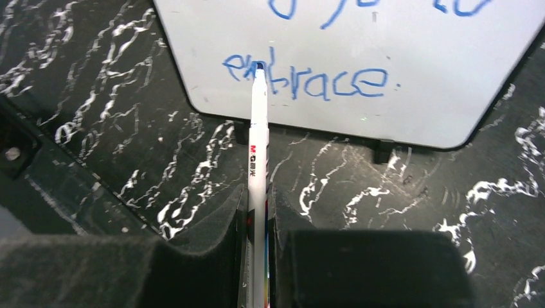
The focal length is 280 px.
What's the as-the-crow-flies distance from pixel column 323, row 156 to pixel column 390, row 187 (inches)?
3.2 in

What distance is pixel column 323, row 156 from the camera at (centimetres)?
32.4 cm

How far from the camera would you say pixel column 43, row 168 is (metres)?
0.402 m

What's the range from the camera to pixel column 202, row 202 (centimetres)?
34.7 cm

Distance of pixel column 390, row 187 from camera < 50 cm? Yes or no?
yes

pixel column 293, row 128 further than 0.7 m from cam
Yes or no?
no

